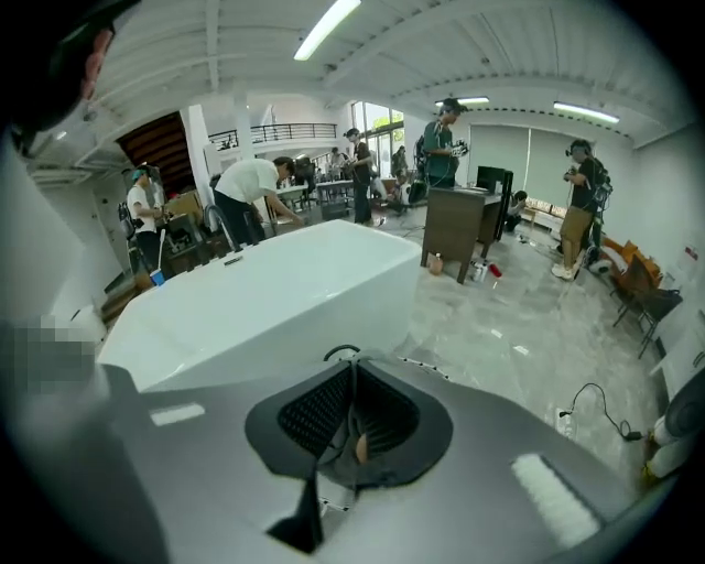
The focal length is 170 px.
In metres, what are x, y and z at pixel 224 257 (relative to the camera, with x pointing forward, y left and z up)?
(0.757, 0.715, 0.113)

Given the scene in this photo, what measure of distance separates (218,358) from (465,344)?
1.146 meters

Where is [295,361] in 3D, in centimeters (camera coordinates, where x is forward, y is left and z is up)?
(45.3, 18.3, -25.2)

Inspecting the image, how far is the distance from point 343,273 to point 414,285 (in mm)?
486

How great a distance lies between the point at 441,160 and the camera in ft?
4.493

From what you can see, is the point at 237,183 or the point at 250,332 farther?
the point at 237,183

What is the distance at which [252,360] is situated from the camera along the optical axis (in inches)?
14.03

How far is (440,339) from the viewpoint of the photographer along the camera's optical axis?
916mm

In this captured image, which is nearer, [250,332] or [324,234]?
[250,332]

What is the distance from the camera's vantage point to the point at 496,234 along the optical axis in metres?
2.030

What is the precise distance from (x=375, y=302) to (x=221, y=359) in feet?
1.545

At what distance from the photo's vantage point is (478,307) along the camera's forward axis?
42.65 inches

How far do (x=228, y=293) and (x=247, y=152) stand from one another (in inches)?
102.81

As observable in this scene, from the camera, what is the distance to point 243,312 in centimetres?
84.0

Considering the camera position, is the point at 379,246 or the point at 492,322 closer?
the point at 379,246

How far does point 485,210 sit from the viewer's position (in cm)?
147.3

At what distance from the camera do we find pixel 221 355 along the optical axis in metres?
0.298

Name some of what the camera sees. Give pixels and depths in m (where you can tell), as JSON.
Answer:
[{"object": "bathtub", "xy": [264, 297], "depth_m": 0.894}, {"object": "dark cabinet", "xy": [456, 230], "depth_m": 1.173}, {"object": "cloth", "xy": [355, 457]}]
